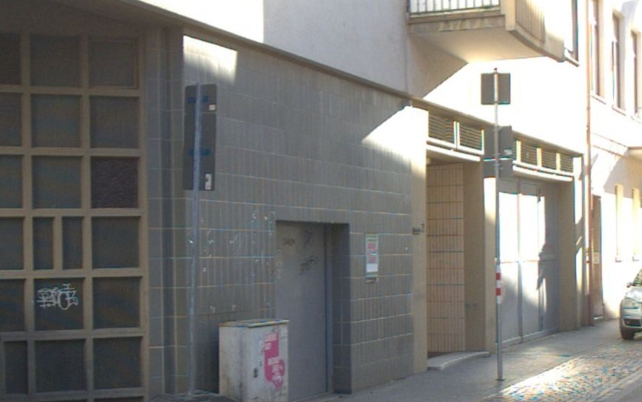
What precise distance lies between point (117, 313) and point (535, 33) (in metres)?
7.95

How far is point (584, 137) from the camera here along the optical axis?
1012 inches

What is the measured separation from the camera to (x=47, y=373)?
1032 cm

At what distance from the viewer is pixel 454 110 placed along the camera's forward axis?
693 inches

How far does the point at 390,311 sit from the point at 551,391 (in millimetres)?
2292

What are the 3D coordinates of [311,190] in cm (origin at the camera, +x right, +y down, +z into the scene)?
(-10, -11, 1306)

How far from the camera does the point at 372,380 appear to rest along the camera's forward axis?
1459cm

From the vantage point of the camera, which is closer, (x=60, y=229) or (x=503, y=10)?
(x=60, y=229)

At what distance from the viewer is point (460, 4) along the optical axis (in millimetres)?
15459

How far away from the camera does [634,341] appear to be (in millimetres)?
21500

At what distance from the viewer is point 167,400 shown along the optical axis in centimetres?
1016

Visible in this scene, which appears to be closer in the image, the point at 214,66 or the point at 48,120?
the point at 48,120

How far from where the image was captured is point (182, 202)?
35.1ft

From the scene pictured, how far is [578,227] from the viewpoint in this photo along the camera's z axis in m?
25.6

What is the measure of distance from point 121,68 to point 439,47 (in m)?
7.08

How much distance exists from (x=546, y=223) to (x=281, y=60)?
1316 cm

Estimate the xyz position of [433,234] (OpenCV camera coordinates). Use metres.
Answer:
(1.83, 0.53, 19.45)

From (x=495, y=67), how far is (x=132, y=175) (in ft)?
33.1

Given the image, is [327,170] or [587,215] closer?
[327,170]

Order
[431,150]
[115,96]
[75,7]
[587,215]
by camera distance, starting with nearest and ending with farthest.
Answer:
[75,7]
[115,96]
[431,150]
[587,215]

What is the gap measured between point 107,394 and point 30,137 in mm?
2215

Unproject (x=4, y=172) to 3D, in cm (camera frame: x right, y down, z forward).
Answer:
(-269, -23, 1026)

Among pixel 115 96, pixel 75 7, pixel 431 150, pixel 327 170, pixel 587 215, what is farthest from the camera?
pixel 587 215
